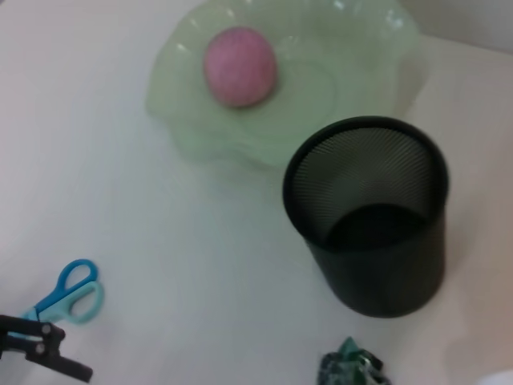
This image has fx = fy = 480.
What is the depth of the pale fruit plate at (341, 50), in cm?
39.0
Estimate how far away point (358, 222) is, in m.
0.339
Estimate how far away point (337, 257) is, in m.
0.232
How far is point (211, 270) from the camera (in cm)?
36.4
